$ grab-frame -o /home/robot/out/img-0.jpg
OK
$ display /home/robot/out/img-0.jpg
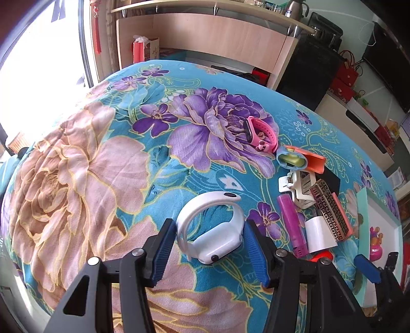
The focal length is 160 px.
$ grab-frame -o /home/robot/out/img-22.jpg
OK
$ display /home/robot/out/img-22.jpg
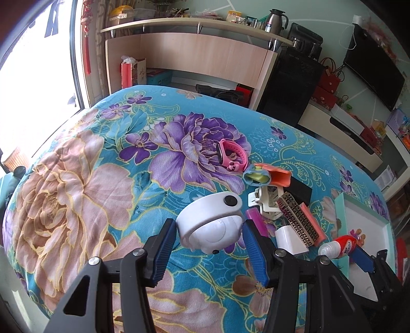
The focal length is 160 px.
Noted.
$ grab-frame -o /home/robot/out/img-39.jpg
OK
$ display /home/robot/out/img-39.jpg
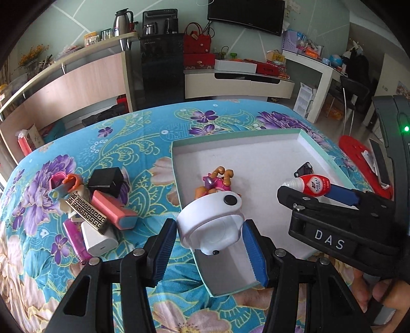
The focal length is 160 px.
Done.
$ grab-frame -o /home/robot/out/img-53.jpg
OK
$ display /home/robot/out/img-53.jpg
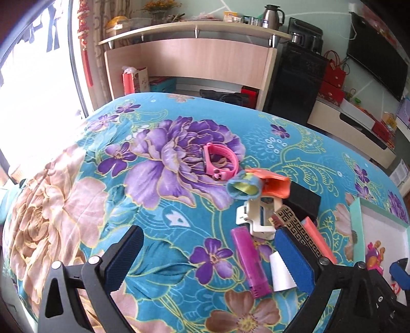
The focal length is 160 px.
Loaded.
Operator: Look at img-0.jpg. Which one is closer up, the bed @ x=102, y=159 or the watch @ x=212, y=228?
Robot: watch
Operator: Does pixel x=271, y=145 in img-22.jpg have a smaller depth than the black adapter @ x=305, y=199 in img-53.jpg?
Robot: Nope
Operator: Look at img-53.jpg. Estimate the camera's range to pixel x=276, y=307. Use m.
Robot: 0.110
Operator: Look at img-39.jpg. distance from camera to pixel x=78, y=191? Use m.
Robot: 0.177
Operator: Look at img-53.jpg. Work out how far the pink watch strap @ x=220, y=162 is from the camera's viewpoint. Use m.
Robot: 0.234
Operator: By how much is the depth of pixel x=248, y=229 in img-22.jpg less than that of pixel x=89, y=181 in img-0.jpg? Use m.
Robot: 0.042
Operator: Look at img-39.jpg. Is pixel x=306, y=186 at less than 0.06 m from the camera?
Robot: Nope
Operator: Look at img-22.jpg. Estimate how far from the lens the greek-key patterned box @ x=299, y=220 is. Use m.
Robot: 0.170
